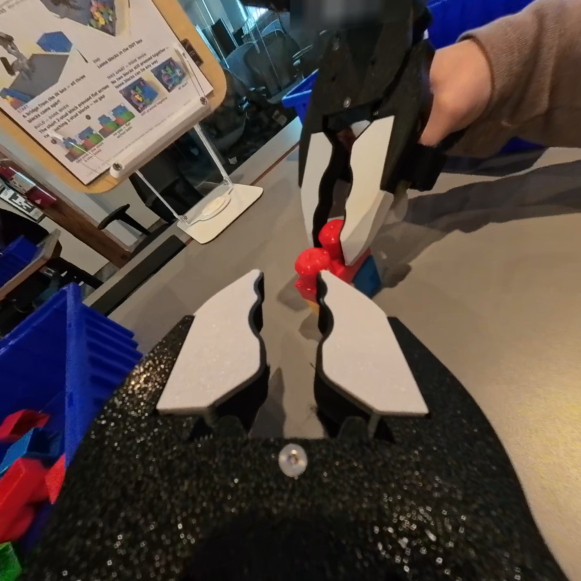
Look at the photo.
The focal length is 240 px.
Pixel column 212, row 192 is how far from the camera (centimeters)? 62.3 centimeters
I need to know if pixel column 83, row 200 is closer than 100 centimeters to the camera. no
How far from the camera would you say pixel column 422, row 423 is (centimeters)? 6.0 centimeters
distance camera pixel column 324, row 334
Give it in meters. 0.105 meters
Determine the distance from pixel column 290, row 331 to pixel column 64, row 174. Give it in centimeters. 44.6 centimeters
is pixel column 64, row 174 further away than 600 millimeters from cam no
